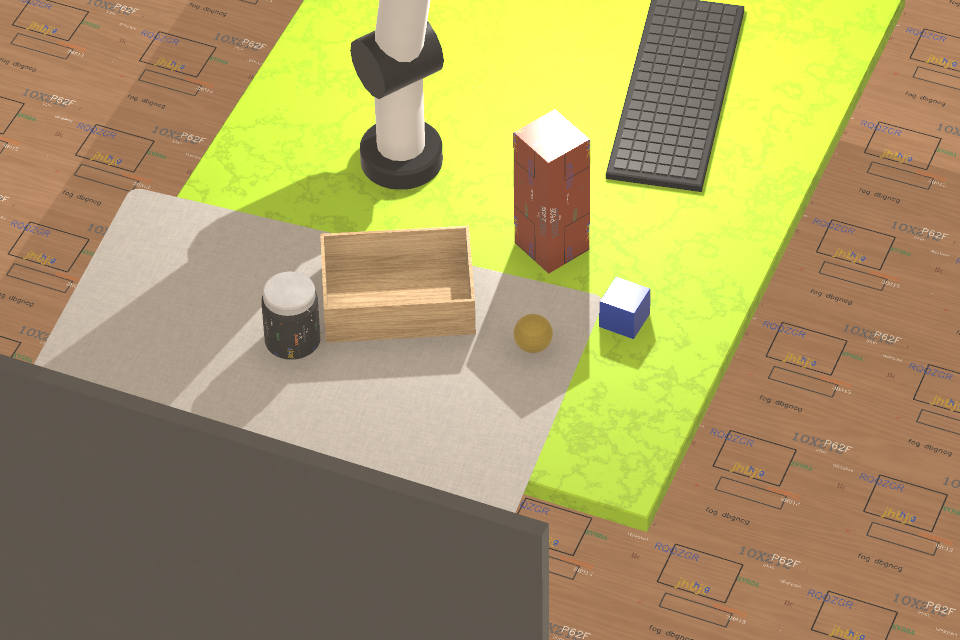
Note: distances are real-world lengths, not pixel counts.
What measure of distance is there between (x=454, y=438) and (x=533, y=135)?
1.321ft

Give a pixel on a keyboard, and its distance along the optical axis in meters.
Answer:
(675, 94), 5.097 meters

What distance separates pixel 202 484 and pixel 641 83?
111.3 cm

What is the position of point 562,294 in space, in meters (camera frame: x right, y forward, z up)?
(0.107, 4.870, 0.033)

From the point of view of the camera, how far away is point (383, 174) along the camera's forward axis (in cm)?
498.3

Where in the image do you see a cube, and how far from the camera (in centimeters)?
[624,307], 478.6 centimeters

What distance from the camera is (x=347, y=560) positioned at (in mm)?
4270

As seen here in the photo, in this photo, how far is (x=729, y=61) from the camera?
5138mm

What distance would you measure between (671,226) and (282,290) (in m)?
0.55

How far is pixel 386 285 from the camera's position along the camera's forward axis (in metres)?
4.88

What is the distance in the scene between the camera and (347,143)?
5063 mm

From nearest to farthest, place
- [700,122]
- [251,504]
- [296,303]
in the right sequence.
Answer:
[251,504] → [296,303] → [700,122]

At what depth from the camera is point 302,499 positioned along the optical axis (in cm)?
422.0

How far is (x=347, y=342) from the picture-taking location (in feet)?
15.81

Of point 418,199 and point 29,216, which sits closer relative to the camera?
point 418,199

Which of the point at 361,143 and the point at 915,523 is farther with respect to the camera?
the point at 915,523

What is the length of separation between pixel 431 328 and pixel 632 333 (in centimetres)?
25.8

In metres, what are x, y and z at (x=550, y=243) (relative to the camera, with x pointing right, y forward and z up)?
(0.091, 4.854, 0.099)

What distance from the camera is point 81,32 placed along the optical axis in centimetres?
619.1
